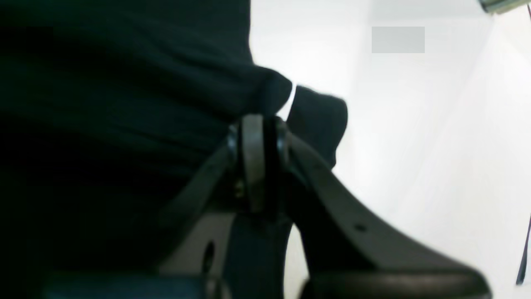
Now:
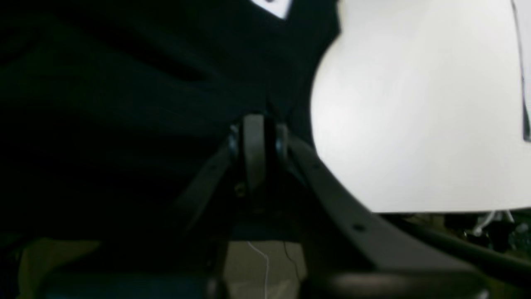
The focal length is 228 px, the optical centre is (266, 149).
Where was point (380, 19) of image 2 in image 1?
[382, 152]
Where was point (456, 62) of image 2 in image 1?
[462, 203]
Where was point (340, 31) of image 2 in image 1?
[334, 164]
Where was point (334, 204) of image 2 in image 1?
on the gripper
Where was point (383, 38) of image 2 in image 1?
[383, 173]
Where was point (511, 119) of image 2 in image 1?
[515, 269]
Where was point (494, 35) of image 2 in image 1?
[507, 174]
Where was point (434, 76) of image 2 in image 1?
[436, 218]
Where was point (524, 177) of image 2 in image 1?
out of view
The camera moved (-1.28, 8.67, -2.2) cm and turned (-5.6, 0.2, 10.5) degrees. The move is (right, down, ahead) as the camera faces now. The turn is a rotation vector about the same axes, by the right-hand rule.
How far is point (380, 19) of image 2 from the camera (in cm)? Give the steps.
Match in image 1: (382, 152)
Lens distortion: small
Corrected for the turn = (382, 152) rotated by (5.6, -0.2, -10.5) degrees = (378, 109)
Shift in y = 109 - 19 = 90 px
Pixels from centre = 109 - 149 = -40 px
Depth = (focal length × move down - pixels from centre × move ahead) / shift = (228 × 8.67 - (-40) × (-2.2)) / 90 = (1976.76 - 88) / 90 = 1888.76 / 90 = 21.0 cm
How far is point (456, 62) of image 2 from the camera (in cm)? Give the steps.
Match in image 1: (462, 203)
Lens distortion: small
Corrected for the turn = (462, 203) rotated by (5.6, -0.2, -10.5) degrees = (463, 144)
Shift in y = 144 - 62 = 82 px
Pixels from centre = 144 - 149 = -5 px
Depth = (focal length × move down - pixels from centre × move ahead) / shift = (228 × 8.67 - (-5) × (-2.2)) / 82 = (1976.76 - 11) / 82 = 1965.76 / 82 = 24.0 cm
